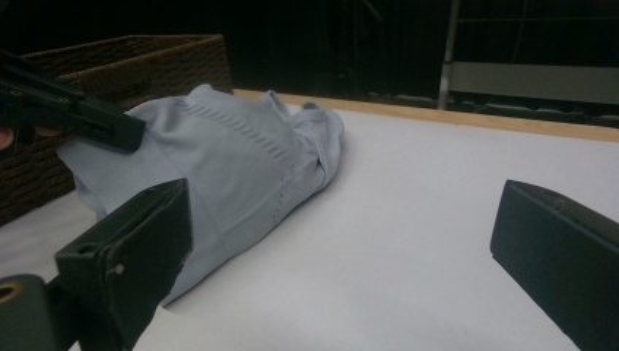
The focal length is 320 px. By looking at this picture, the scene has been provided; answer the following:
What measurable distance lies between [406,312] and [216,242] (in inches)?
5.62

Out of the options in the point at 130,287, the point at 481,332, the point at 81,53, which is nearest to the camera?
the point at 130,287

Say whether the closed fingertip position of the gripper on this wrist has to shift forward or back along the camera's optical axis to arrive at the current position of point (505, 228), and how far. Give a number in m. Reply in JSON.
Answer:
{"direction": "back", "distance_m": 0.029}

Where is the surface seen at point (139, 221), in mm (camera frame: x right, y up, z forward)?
(-36, -10, 68)

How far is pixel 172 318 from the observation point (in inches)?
8.42

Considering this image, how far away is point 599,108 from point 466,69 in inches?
29.43

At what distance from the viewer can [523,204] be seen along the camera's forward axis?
0.078 m

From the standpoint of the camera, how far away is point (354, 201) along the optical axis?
0.304 m

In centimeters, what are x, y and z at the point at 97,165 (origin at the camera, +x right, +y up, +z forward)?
(-14.5, 0.6, 21.5)

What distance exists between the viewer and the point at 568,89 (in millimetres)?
1453

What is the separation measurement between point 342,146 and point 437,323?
0.246 metres

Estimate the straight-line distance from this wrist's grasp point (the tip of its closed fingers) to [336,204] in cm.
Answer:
19.4

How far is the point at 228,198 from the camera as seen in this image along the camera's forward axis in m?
0.245

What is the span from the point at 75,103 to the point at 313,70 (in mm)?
1613

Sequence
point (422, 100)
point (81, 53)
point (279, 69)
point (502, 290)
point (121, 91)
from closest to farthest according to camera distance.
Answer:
point (502, 290)
point (121, 91)
point (81, 53)
point (279, 69)
point (422, 100)

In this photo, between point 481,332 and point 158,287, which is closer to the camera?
point 158,287

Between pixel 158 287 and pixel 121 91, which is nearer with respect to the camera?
pixel 158 287

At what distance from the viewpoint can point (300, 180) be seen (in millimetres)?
292

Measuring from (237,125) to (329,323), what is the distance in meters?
0.166

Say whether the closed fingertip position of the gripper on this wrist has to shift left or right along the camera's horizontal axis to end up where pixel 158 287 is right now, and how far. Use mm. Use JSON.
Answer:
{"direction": "left", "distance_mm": 43}

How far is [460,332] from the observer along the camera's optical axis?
0.187 m

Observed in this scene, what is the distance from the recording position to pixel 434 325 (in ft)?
0.632

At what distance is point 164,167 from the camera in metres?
0.228

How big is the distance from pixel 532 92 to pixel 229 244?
69.73 inches

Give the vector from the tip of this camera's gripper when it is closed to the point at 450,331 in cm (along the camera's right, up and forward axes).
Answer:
(7.6, -8.6, 7.6)

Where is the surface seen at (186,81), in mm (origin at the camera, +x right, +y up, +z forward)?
(-180, 137, 462)

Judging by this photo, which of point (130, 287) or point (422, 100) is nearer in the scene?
point (130, 287)
